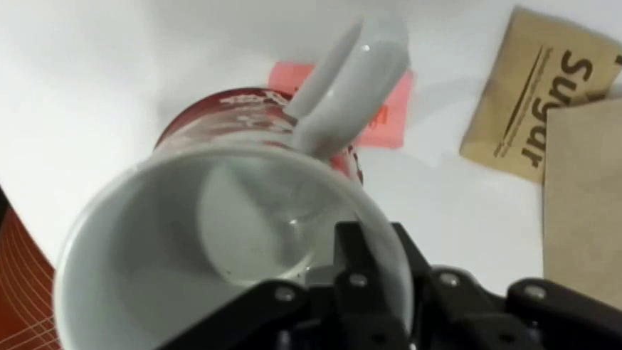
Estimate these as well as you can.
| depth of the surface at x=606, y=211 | 9.6 inches |
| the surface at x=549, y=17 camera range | 8.8 inches |
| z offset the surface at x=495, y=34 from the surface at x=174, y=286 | 1.4 inches |
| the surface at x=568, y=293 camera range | 4.9 inches |
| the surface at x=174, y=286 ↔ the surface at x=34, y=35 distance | 5.5 inches |
